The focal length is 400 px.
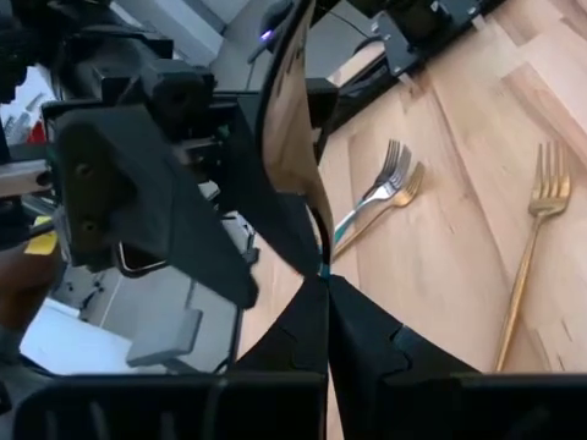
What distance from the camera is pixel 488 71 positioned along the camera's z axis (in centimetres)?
43.4

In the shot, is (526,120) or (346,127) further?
(346,127)

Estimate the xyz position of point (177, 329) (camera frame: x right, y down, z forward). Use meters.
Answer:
(-0.206, 0.195, 0.702)

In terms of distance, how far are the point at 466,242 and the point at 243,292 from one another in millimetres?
277

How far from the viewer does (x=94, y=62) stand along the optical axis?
0.169m

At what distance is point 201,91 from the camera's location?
165mm

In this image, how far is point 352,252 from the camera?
1.453 feet

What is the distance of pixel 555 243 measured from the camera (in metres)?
0.284

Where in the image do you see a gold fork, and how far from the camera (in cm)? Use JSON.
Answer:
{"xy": [531, 245], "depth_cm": 29.5}

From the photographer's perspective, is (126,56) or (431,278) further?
(431,278)

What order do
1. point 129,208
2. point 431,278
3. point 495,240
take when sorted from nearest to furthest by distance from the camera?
point 129,208 < point 495,240 < point 431,278

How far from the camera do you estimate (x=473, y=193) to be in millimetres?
363

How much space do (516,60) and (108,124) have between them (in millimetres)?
429

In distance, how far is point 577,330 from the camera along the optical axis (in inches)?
9.70

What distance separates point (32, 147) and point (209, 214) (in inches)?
3.05

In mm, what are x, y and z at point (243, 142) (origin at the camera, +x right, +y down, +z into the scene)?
(-20, -32, 163)

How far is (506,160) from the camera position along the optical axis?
35.4 cm

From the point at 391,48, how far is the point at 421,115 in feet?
0.503
